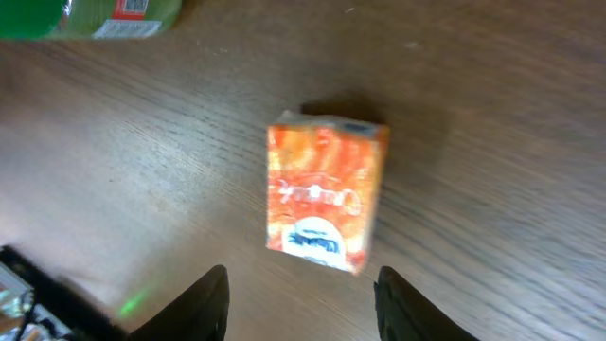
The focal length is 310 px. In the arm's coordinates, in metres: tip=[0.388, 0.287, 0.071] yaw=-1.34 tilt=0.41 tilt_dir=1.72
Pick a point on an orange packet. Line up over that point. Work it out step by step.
Orange packet: at (327, 150)
Going straight down, the gripper lands at: (346, 206)
Offset right in the image ~ -0.011 m
Offset up in the image ~ 0.025 m
Image right, in the arm's axes = (cos(yaw), sin(yaw)) = (cos(-1.34), sin(-1.34)) = (0.229, -0.973)
Image up, in the arm's axes = (-sin(yaw), cos(yaw)) = (0.973, 0.229)
Move = offset right * image right + offset up * image up = -0.011 * (0.229, -0.973) + 0.025 * (0.973, 0.229) = (0.022, 0.016) m
Goal = tip + move = (0.388, 0.287) + (0.022, 0.016) = (0.410, 0.303) m
Distance to move = sqrt(0.022**2 + 0.016**2) = 0.027 m
Lined up before moving (within 0.02 m)? 0.027 >= 0.02, so no
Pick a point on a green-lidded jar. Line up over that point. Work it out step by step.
Green-lidded jar: at (34, 19)
Going straight down, the gripper lands at: (346, 206)
Offset right in the image ~ -0.110 m
Offset up in the image ~ 0.076 m
Image right, in the arm's axes = (cos(yaw), sin(yaw)) = (cos(-1.34), sin(-1.34)) = (0.229, -0.973)
Image up, in the arm's axes = (-sin(yaw), cos(yaw)) = (0.973, 0.229)
Move = offset right * image right + offset up * image up = -0.110 * (0.229, -0.973) + 0.076 * (0.973, 0.229) = (0.049, 0.124) m
Goal = tip + move = (0.388, 0.287) + (0.049, 0.124) = (0.437, 0.411) m
Distance to move = sqrt(0.049**2 + 0.124**2) = 0.133 m
Lined up before moving (within 0.02 m)? 0.133 >= 0.02, so no
